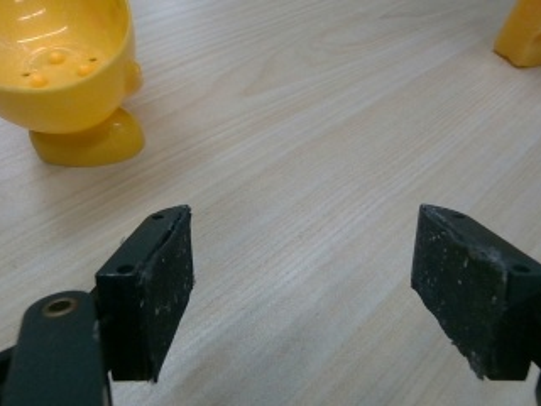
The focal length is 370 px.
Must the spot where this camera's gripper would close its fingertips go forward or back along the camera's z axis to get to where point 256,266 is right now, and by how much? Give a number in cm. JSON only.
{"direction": "forward", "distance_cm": 3.3}

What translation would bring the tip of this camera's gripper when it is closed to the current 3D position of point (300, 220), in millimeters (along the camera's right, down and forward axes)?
(2, 0, 49)

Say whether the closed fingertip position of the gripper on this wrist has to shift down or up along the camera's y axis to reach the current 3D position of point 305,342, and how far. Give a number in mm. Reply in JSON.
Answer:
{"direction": "down", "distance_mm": 41}

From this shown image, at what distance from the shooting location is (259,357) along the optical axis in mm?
124

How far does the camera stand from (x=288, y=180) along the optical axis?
6.99 inches

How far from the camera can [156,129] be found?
0.196 meters

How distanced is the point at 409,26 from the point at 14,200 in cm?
30.4

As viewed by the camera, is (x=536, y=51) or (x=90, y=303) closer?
(x=90, y=303)

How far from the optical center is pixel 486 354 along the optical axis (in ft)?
0.231

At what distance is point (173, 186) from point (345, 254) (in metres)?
0.084

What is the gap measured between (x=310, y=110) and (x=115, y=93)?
4.26 inches

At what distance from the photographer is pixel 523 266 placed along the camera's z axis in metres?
0.067

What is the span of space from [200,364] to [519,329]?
0.093m

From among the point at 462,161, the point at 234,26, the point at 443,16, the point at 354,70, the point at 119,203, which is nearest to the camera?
the point at 119,203

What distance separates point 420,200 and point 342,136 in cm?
5.5

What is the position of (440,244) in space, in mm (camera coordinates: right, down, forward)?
(40, 10, 87)

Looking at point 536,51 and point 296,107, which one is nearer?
point 296,107

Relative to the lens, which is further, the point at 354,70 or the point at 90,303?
the point at 354,70

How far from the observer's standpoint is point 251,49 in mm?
257

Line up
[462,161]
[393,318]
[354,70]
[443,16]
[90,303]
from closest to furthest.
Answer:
[90,303] < [393,318] < [462,161] < [354,70] < [443,16]

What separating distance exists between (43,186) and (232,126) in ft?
0.314

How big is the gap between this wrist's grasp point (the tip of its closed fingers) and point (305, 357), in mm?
47

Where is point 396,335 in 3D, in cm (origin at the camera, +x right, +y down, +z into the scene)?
(4.5, 4.8, 13.2)

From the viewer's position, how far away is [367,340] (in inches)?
5.11

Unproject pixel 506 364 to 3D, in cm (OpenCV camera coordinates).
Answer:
(4.5, 3.1, 6.9)

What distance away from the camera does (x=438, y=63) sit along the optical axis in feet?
0.863

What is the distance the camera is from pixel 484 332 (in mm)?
71
